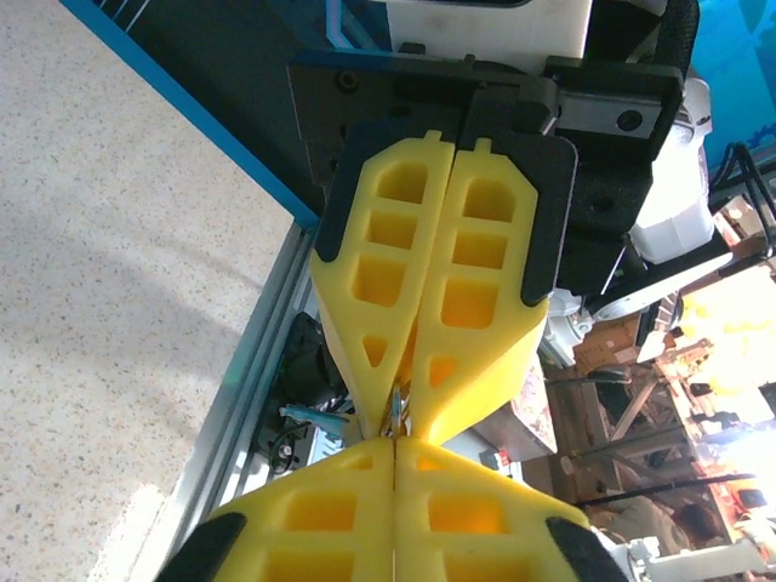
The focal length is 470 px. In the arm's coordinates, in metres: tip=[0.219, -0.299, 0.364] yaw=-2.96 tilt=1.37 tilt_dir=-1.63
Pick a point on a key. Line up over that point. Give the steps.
Key: at (395, 410)
Going straight down, the gripper lands at: (394, 463)
Offset right in the picture ~ -0.007 m
Offset up in the picture ~ 0.007 m
Picture right, in the arm's axes = (cos(yaw), sin(yaw)) = (cos(-2.96), sin(-2.96)) = (-0.984, -0.181)
Picture up, in the arm's axes = (-sin(yaw), cos(yaw)) = (0.181, -0.984)
Move = offset right * picture right + offset up * picture up = -0.007 * (-0.984, -0.181) + 0.007 * (0.181, -0.984) = (0.008, -0.006) m
Target = tip + move = (0.219, -0.299) + (0.008, -0.006) = (0.227, -0.305) m
Length of the move = sqrt(0.008**2 + (-0.006)**2) = 0.010 m
Lined up to begin with (within 0.02 m)? 0.010 < 0.02, so yes
